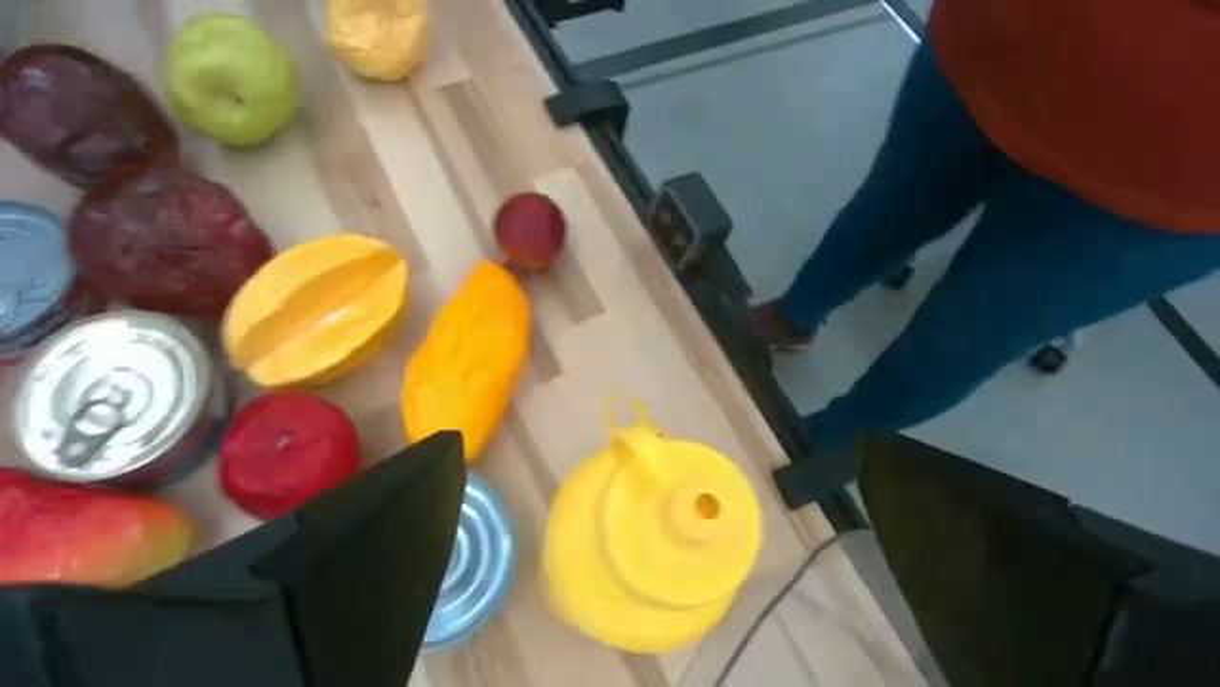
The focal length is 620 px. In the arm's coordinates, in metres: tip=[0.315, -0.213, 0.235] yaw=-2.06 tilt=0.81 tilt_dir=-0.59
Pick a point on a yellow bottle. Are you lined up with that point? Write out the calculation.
Yellow bottle: at (654, 523)
Where the gripper would land, going straight down: (626, 528)
Gap right in the picture ≈ 0.007 m
Gap up in the picture ≈ 0.002 m
Picture right, in the arm's axes = (cos(yaw), sin(yaw)) = (cos(-2.06), sin(-2.06)) = (-0.470, -0.883)
Picture up, in the arm's axes = (-sin(yaw), cos(yaw)) = (0.883, -0.470)
Move = gap right · picture right + gap up · picture up = 0.007 · (-0.470, -0.883) + 0.002 · (0.883, -0.470) = (-0.002, -0.007) m
Target = tip + move = (0.315, -0.213) + (-0.002, -0.007) = (0.313, -0.220) m
Length of the move = √((-0.002)² + (-0.007)²) = 0.007 m
Lined up (within 0.02 m)? 0.007 < 0.02, so yes
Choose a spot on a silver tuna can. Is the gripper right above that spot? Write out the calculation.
Silver tuna can: at (121, 399)
Where the gripper would land, going straight down: (626, 528)
Gap right in the picture ≈ -0.233 m
Gap up in the picture ≈ 0.079 m
Picture right, in the arm's axes = (cos(yaw), sin(yaw)) = (cos(-2.06), sin(-2.06)) = (-0.470, -0.883)
Picture up, in the arm's axes = (-sin(yaw), cos(yaw)) = (0.883, -0.470)
Move = gap right · picture right + gap up · picture up = -0.233 · (-0.470, -0.883) + 0.079 · (0.883, -0.470) = (0.179, 0.169) m
Target = tip + move = (0.315, -0.213) + (0.179, 0.169) = (0.494, -0.044) m
Length of the move = √(0.179² + 0.169²) = 0.246 m
Lined up (within 0.02 m)? 0.246 ≥ 0.02, so no
